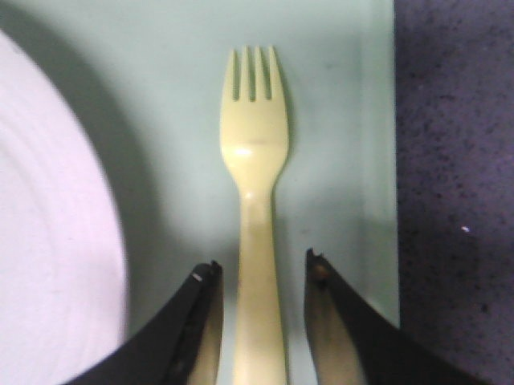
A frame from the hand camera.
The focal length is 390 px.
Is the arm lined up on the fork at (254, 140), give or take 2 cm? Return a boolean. false
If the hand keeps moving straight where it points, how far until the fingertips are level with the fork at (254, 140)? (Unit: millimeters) 48 mm
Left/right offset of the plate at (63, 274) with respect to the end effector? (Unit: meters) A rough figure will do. left: 0.08 m
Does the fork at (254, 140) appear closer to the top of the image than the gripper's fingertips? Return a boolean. true
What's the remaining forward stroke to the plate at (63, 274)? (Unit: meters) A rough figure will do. 0.04 m
